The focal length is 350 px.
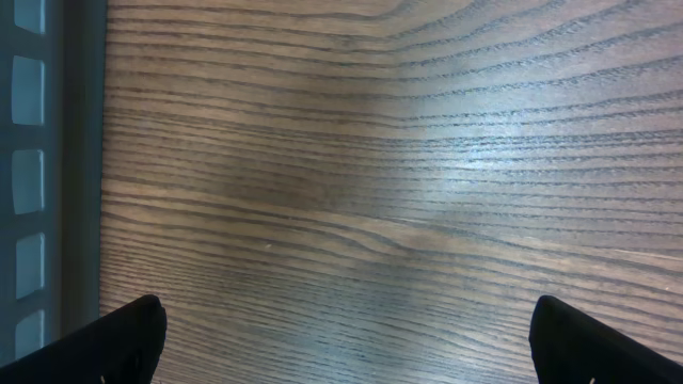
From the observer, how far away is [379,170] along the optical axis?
17.4 cm

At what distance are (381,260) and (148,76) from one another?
0.158 meters

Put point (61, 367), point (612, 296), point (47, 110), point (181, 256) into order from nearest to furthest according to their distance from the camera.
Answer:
point (61, 367) → point (47, 110) → point (612, 296) → point (181, 256)

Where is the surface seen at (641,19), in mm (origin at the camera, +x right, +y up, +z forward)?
(131, 76, 150)

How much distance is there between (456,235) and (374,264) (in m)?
0.044

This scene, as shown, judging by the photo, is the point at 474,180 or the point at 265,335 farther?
the point at 265,335

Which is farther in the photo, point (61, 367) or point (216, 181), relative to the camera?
point (216, 181)

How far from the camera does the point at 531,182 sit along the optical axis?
0.165 meters

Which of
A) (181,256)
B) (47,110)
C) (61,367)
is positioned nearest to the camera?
(61,367)

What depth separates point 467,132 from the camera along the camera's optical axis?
0.166 meters

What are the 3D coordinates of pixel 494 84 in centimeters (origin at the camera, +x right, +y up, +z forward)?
(7.1, 5.1, 16.2)

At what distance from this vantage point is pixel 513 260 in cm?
17.0

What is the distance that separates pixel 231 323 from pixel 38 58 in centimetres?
15.2

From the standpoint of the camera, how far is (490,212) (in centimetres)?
16.9

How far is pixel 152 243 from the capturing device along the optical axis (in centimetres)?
19.6

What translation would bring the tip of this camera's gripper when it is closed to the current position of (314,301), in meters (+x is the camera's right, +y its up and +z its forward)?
(-0.014, -0.025, 0.091)

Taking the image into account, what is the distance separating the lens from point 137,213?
19.5cm

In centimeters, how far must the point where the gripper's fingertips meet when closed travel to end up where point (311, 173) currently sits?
9.5

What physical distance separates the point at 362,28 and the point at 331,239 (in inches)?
4.17

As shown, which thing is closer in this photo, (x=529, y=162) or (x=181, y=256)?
(x=529, y=162)

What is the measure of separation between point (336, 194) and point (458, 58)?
0.088 metres

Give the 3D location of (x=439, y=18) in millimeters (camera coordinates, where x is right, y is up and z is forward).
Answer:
(45, 82, 162)

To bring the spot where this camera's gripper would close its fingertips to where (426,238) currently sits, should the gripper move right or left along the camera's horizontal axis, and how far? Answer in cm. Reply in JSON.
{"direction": "right", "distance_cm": 4.3}

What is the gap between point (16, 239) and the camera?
13.6 cm

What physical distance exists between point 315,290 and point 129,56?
0.161 metres

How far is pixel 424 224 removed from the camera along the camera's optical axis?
6.85 inches

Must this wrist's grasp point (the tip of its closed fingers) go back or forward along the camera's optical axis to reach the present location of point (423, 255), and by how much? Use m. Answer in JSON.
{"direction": "forward", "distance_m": 0.080}
